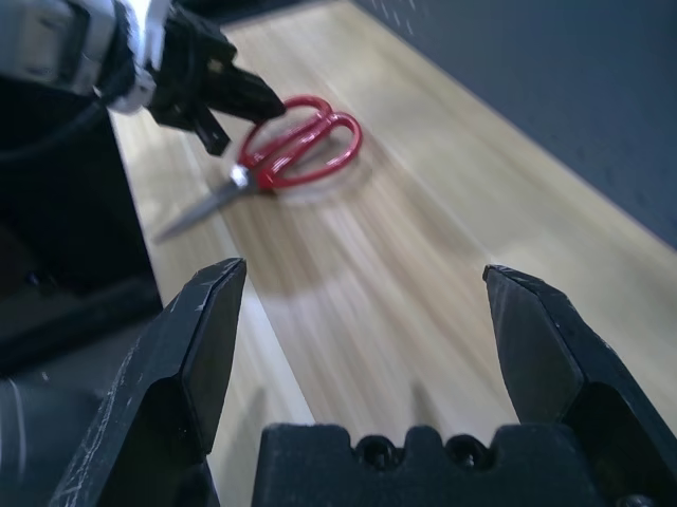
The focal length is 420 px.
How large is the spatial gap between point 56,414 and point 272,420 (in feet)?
0.604

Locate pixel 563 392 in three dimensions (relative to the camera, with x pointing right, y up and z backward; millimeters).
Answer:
(46, -28, -83)

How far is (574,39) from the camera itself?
0.829 ft

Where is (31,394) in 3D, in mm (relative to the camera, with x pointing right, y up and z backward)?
(-205, -98, -281)

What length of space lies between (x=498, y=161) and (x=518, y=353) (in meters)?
0.236

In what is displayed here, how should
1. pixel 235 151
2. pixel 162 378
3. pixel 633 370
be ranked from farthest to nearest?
1. pixel 235 151
2. pixel 633 370
3. pixel 162 378

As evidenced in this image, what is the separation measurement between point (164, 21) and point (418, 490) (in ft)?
0.839

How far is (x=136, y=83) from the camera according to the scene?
9.43 inches

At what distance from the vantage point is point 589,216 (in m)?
0.268

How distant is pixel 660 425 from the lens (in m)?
0.068

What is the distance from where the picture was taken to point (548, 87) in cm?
28.3

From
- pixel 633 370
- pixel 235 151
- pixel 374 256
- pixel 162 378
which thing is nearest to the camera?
pixel 162 378

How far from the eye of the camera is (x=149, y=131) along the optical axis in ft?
1.173

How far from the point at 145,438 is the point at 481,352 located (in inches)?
7.24

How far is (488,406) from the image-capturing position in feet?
0.656

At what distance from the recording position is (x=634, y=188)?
0.256 m

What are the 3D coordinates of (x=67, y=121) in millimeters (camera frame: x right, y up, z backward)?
(-346, 168, -541)

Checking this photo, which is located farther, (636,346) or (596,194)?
(596,194)

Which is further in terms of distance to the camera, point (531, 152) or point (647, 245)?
point (531, 152)

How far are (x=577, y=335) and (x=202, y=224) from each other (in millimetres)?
250

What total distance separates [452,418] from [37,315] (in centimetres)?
103.8

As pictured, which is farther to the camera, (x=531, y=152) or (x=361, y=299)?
(x=531, y=152)

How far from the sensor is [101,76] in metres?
0.238
